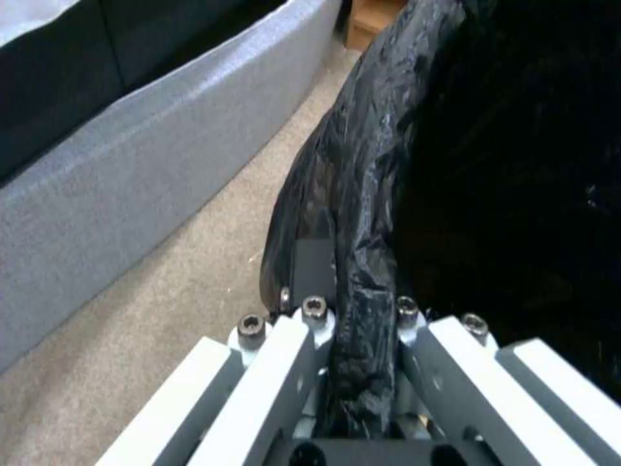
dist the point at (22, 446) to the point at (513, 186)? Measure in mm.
522 millimetres
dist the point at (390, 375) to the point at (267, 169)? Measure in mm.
573 millimetres
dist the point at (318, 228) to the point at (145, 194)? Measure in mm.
396 millimetres
